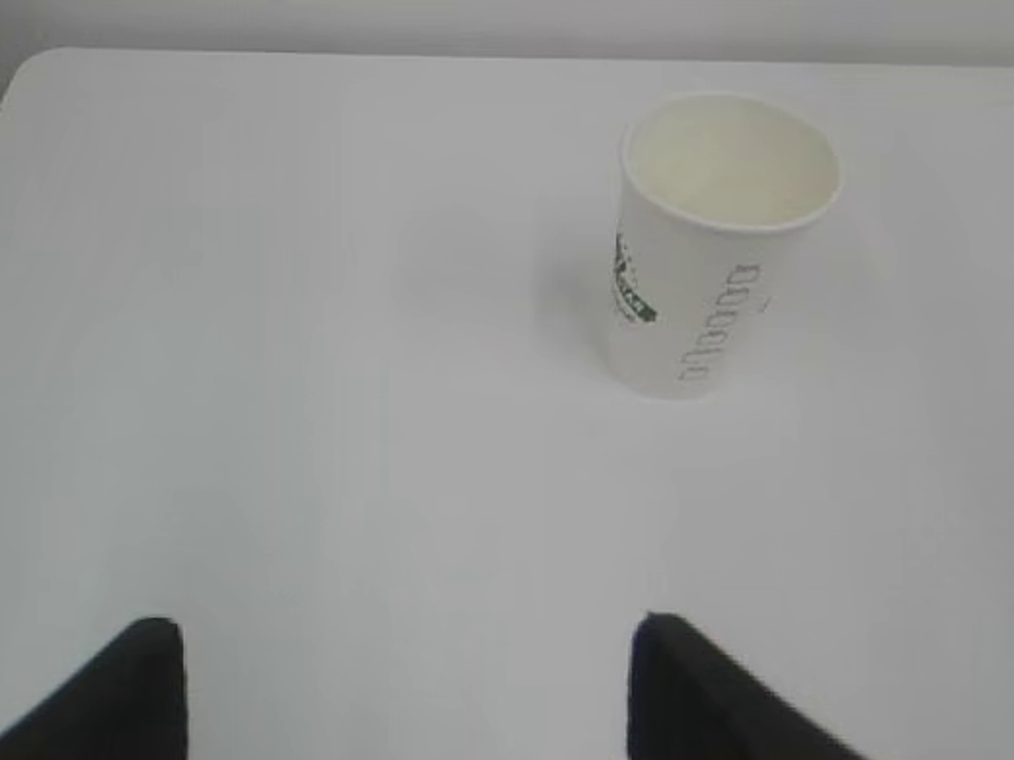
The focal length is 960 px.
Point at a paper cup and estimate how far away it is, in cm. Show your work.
Location: (730, 176)
Endpoints: (608, 361), (769, 103)
Span in the image = sqrt((769 - 608)^2 + (361 - 103)^2) = 304 px
True span: about 12.8 cm
Distance = focal length * true span / span in the image = 960 * 12.8 / 304 = 40.4 cm
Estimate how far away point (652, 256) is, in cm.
38.3
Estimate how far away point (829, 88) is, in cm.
60.6
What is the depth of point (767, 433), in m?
0.445
